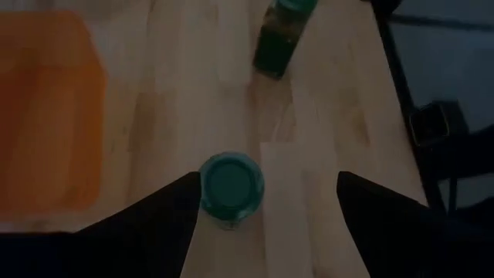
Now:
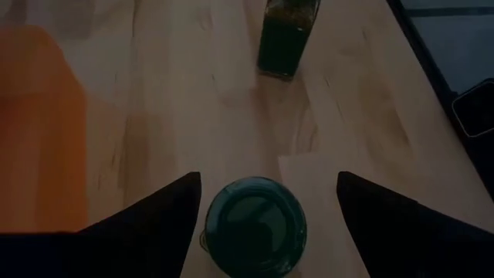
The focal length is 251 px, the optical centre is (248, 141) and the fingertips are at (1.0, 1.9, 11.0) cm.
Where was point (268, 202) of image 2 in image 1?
[240, 170]
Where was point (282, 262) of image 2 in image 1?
[244, 209]
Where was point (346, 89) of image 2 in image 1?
[325, 92]
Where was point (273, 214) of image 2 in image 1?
[242, 178]
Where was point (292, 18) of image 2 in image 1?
[283, 31]
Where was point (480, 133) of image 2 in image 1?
[425, 143]
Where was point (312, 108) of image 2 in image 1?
[294, 105]
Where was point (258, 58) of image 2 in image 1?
[254, 58]
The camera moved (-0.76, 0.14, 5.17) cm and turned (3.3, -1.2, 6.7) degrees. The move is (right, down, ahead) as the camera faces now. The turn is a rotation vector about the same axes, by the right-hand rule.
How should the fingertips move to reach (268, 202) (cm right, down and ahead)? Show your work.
Same point in image 1: (240, 170)
Lens distortion: small
Corrected for the turn = (240, 170) rotated by (-3.3, 1.2, -6.7) degrees = (250, 185)
Disparity in x = 250 − 268 = -18 px
Pixels from centre = 250 − 248 = 2 px
Depth = (focal length × move right − pixels from centre × move ahead) ÷ disparity = (251 × (-0.76) − 2 × 5.17) ÷ (-18) = (-190.76 − 10.34) ÷ (-18) = -201.1 ÷ (-18) = 11.2 cm
Right of the camera = (x − centre x) × depth ÷ focal length = (268 − 248) × 11.2 ÷ 251 = 0.9 cm
Down from the camera = (y − centre y) × depth ÷ focal length = (202 − 141) × 11.2 ÷ 251 = 2.7 cm
Offset = (right, down, depth) − fingertips = (0.9, 2.7, 11.2) − (1.0, 1.9, 11.0) = (-0.1, 0.8, 0.2) cm
Between the fingers? yes
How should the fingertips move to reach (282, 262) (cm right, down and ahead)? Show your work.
Same point in image 1: (244, 209)
Lens distortion: small
Corrected for the turn = (244, 209) rotated by (-3.3, 1.2, -6.7) degrees = (258, 224)
Disparity in y = 224 − 262 = -38 px
Pixels from centre = 224 − 141 = 83 px
Depth = (focal length × move down − pixels from centre × move ahead) ÷ disparity = (251 × 0.14 − 83 × 5.17) ÷ (-38) = (35.14 − 429.11) ÷ (-38) = -393.97 ÷ (-38) = 10.4 cm
Right of the camera = (x − centre x) × depth ÷ focal length = (282 − 248) × 10.4 ÷ 251 = 1.4 cm
Down from the camera = (y − centre y) × depth ÷ focal length = (262 − 141) × 10.4 ÷ 251 = 5.0 cm
Offset = (right, down, depth) − fingertips = (1.4, 5.0, 10.4) − (1.0, 1.9, 11.0) = (0.4, 3.1, -0.6) cm
Between the fingers? no
